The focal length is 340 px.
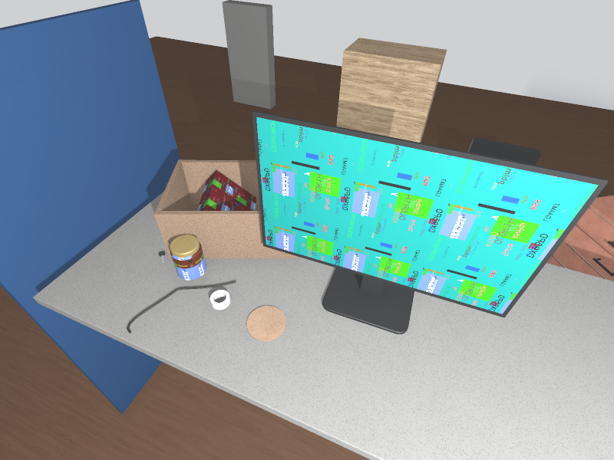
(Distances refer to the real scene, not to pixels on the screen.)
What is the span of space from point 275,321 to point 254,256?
0.22 meters

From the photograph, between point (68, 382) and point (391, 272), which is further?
point (68, 382)

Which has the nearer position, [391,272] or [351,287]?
[391,272]

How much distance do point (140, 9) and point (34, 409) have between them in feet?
5.47

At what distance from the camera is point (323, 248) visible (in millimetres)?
837

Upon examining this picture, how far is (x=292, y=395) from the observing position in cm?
71.0

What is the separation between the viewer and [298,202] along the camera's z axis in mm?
770

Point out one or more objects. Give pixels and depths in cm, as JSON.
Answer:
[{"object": "coaster", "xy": [266, 323], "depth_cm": 82.9}, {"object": "jar", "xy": [188, 257], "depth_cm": 86.6}]

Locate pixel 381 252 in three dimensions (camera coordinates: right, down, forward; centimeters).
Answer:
(17.1, 5.2, 77.8)

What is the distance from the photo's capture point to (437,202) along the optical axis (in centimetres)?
64.5

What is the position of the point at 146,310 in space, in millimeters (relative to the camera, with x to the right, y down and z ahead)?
(-399, 202, 847)

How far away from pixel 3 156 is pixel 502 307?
3.907ft

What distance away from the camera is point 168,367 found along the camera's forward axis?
64.54 inches

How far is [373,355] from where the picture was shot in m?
0.78

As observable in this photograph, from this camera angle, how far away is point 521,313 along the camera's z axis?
0.88 metres

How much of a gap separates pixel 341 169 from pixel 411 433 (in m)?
0.54

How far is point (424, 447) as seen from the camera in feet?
2.13

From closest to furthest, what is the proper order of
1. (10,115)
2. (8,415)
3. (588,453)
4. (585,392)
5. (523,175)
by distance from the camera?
1. (523,175)
2. (588,453)
3. (585,392)
4. (10,115)
5. (8,415)
